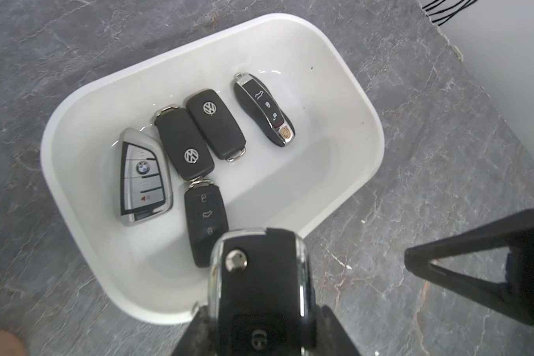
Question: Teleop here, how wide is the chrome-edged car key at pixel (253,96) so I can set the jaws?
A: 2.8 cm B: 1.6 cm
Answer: A

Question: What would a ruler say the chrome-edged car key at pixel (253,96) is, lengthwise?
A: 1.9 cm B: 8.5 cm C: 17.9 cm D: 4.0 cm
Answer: B

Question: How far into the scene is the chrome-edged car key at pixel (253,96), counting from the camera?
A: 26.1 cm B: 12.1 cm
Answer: A

